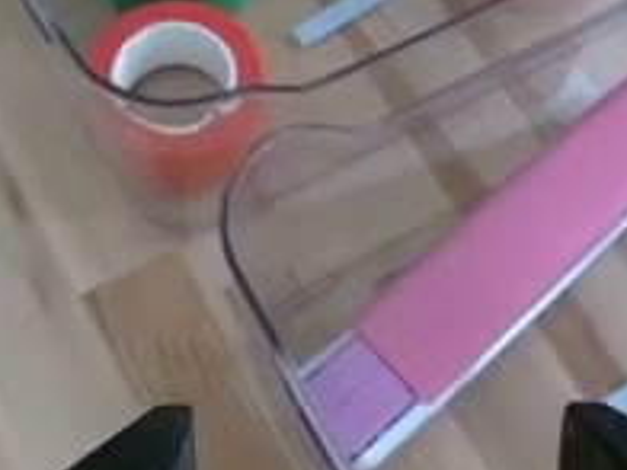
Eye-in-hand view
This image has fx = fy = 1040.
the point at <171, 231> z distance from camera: 37cm
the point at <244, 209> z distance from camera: 37cm
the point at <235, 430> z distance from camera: 34cm
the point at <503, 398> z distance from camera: 35cm
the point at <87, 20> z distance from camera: 40cm
